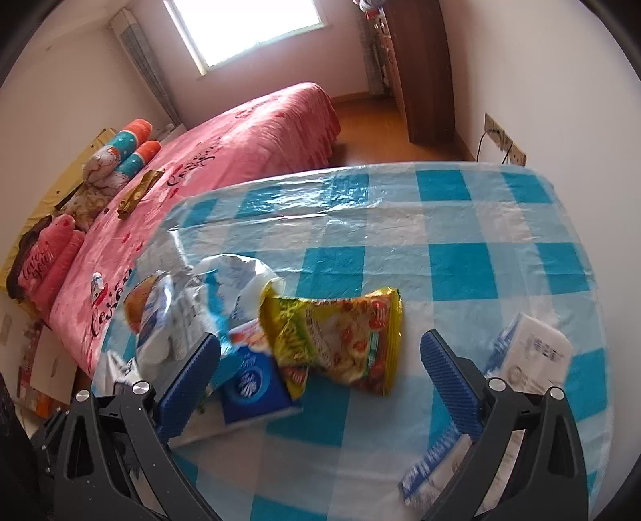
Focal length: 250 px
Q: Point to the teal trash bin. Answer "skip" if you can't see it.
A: skip
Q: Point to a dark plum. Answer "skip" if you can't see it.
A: skip
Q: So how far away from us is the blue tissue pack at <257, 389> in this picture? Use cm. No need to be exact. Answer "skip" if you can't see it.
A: 14 centimeters
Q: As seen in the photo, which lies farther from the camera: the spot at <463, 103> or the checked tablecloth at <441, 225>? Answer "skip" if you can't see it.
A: the spot at <463, 103>
